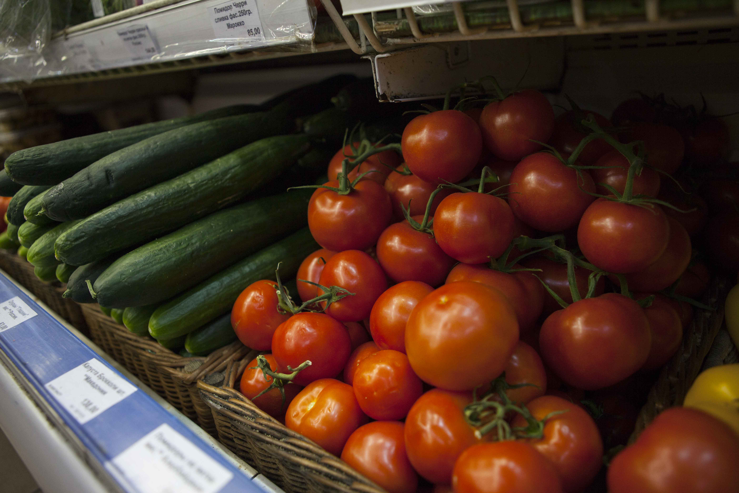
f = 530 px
**Which one is more in the foreground, the printed price tag at 89,389 or the red tomato at 460,335?
A: the printed price tag
B: the red tomato**
B

**Give me the longest visible dimension of the printed price tag at 89,389.
A: 0.25 metres
B: 0.06 metres
C: 0.10 metres
D: 0.16 metres**
B

**If I drew a straight line from the red tomato at 460,335 to the cucumber at 94,148, how long would it be?
A: 0.65 metres
B: 0.45 metres**
B

**Planning a pinch grasp on the red tomato at 460,335: how wide is it?
A: 0.07 metres
B: 0.04 metres**
A

